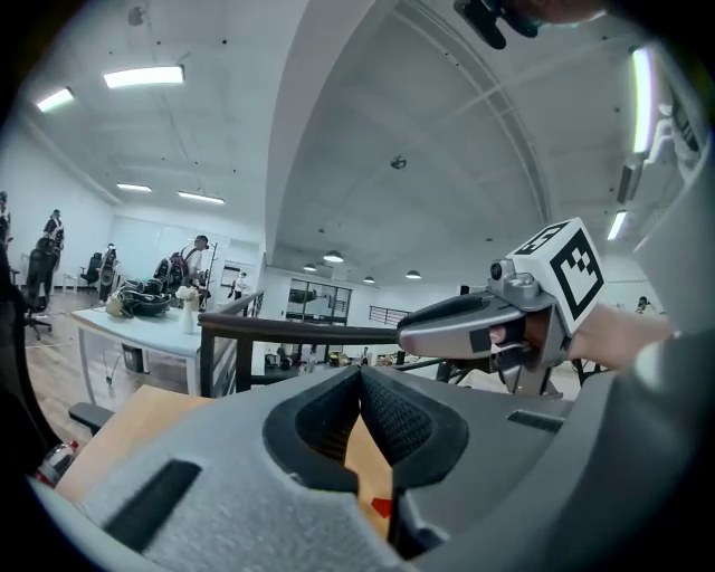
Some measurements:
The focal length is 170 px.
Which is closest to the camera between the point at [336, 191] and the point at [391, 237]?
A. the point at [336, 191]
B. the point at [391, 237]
A. the point at [336, 191]
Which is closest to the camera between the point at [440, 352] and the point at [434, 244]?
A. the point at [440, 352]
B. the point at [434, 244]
A. the point at [440, 352]
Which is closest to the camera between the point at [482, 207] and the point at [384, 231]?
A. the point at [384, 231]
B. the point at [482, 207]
B. the point at [482, 207]
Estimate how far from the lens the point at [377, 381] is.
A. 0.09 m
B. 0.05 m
A. 0.09 m
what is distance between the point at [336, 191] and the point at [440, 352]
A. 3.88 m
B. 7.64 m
A. 3.88 m
